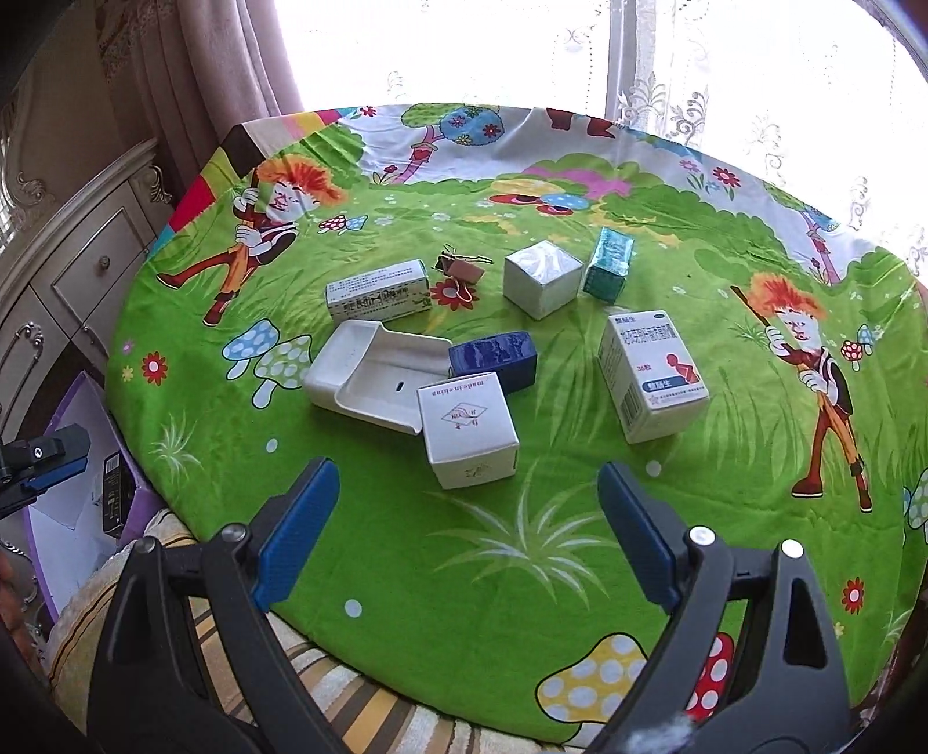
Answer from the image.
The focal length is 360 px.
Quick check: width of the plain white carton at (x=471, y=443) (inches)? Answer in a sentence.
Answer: A grasp on the plain white carton at (x=471, y=443) requires a jaw opening of about 1.6 inches.
